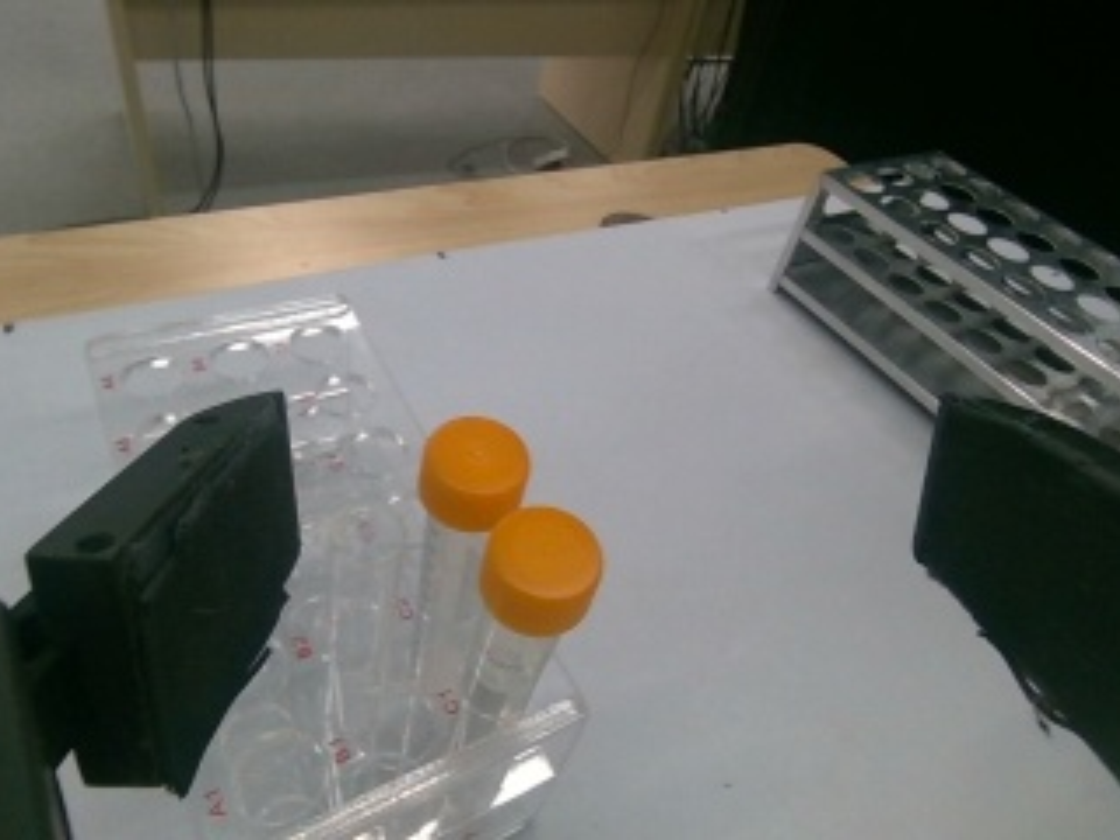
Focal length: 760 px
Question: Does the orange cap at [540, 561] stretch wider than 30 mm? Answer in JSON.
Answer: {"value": false}

